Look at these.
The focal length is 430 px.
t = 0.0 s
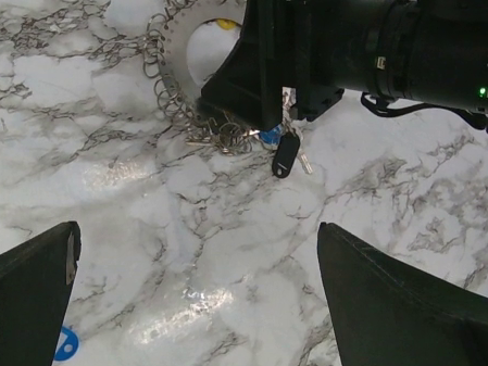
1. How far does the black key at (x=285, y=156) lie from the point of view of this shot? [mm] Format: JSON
{"estimate_mm": 415}
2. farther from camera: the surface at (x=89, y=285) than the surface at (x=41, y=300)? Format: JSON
{"estimate": true}
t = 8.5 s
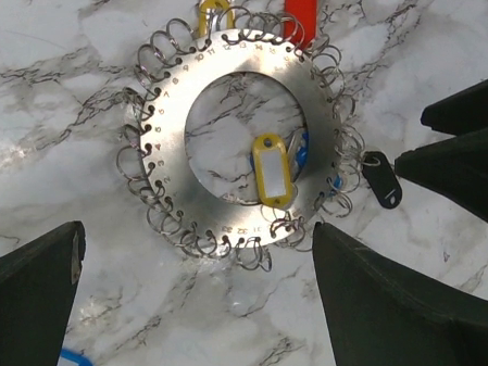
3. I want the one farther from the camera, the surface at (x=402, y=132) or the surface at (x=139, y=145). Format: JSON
{"estimate": "surface at (x=402, y=132)"}
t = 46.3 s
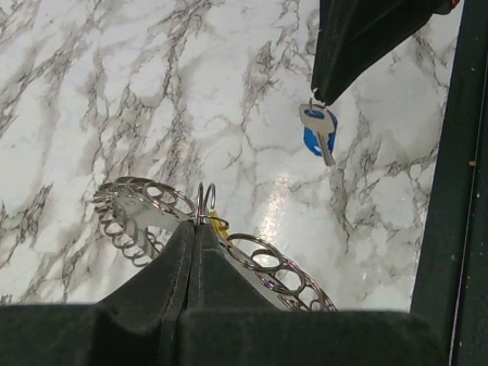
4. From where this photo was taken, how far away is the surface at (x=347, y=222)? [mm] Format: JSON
{"estimate_mm": 405}
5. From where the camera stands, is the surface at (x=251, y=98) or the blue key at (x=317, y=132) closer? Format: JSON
{"estimate": "blue key at (x=317, y=132)"}
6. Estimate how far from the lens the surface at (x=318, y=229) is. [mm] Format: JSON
{"estimate_mm": 405}
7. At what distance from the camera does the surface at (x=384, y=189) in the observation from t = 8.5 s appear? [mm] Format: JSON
{"estimate_mm": 325}
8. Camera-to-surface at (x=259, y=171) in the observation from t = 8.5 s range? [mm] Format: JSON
{"estimate_mm": 277}
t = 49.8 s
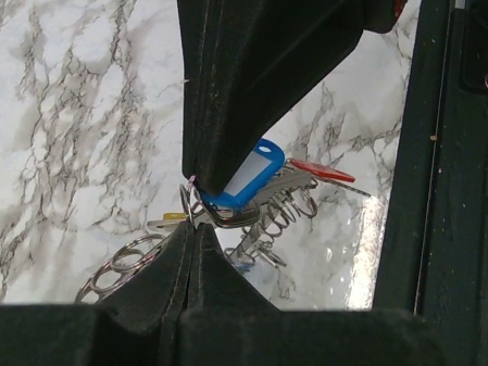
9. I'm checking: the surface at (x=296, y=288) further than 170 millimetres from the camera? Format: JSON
{"estimate": true}
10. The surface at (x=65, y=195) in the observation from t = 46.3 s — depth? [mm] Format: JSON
{"estimate_mm": 446}
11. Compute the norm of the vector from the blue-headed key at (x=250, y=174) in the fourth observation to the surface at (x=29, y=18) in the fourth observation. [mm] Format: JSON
{"estimate_mm": 435}
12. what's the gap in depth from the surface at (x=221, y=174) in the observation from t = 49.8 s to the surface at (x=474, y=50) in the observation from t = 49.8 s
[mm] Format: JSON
{"estimate_mm": 307}
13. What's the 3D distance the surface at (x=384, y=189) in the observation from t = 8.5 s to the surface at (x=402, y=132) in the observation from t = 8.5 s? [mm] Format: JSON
{"estimate_mm": 48}
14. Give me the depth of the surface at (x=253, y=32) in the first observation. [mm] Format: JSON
{"estimate_mm": 272}
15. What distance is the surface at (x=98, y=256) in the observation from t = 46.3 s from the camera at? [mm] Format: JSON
{"estimate_mm": 410}
